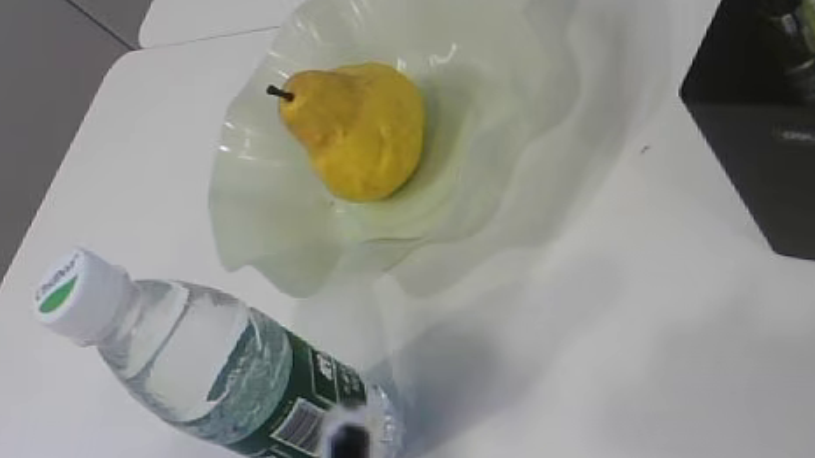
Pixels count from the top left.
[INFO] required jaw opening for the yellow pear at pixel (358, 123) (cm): 6.9
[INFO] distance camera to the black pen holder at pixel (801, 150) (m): 0.254
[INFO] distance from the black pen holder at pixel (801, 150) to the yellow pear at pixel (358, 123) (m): 0.234
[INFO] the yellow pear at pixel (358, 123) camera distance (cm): 44.3
